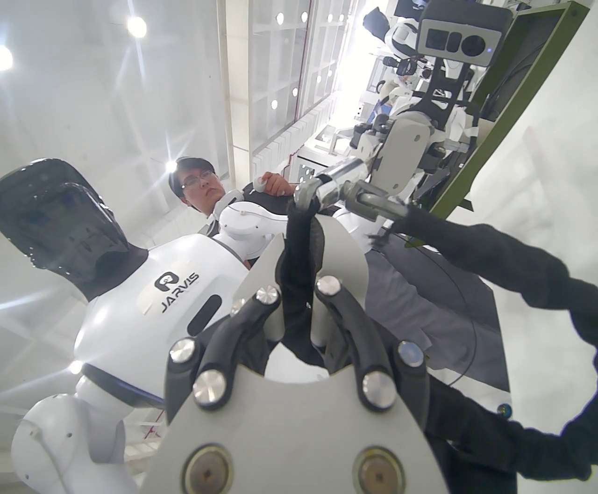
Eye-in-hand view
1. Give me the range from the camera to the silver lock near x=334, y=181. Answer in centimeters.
Around 11.7 cm
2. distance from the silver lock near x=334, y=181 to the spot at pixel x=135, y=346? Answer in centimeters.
Around 35.4 cm
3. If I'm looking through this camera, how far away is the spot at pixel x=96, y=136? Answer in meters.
Around 2.626 m
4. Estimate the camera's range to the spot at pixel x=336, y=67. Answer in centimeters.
Around 655.8 cm
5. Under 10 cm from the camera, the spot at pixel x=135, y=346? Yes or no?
No
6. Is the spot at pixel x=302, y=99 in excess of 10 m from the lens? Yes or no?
No
